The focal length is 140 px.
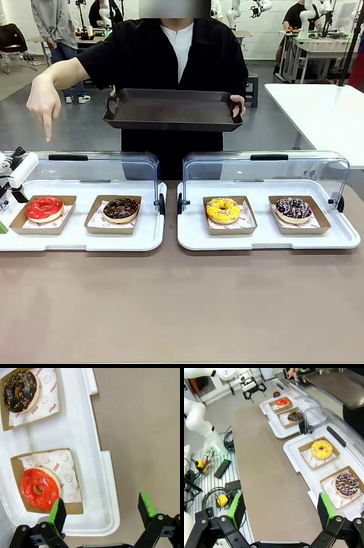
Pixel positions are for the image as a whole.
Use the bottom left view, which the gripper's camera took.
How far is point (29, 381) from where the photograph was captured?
0.214 metres

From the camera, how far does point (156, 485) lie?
244 mm

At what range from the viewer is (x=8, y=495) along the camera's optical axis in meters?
0.306

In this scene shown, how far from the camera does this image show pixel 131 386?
0.217 meters

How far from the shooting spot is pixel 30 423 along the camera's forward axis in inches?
10.28

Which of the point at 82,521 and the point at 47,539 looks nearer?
the point at 47,539

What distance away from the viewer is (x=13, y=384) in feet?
0.714

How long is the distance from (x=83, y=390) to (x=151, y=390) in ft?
0.411

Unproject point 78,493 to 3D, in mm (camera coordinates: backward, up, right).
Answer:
(-269, -73, -23)

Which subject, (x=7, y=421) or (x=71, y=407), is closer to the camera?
(x=71, y=407)

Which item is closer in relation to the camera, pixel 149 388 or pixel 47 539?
pixel 47 539

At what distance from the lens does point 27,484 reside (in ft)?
0.835

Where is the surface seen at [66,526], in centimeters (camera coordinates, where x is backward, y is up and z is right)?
(-28.7, -16.0, -5.5)

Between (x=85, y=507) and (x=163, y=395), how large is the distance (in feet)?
0.883

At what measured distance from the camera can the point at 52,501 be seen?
9.85 inches

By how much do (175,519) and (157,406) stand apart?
0.201m
